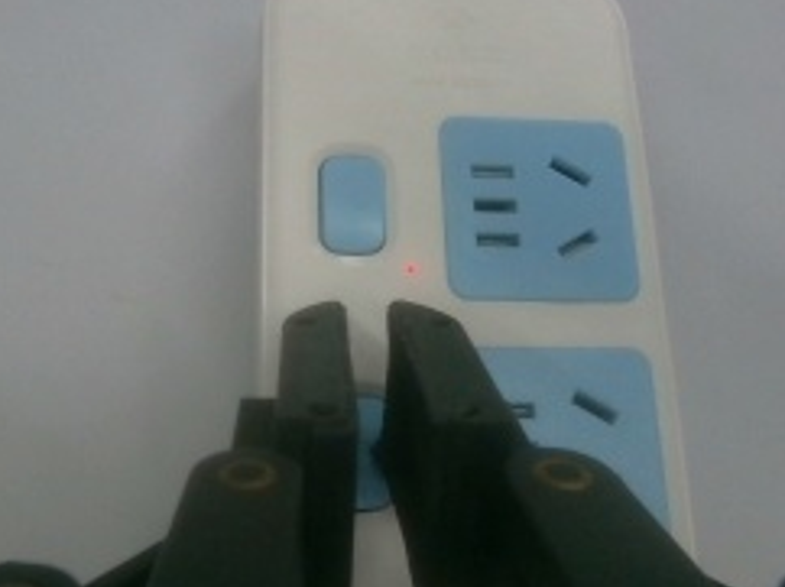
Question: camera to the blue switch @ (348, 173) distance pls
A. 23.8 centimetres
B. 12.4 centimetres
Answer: B

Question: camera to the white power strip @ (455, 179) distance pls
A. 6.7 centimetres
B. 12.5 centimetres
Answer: B

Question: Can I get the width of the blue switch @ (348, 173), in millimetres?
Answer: 11 millimetres

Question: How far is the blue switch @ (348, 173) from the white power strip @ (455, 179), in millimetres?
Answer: 19 millimetres

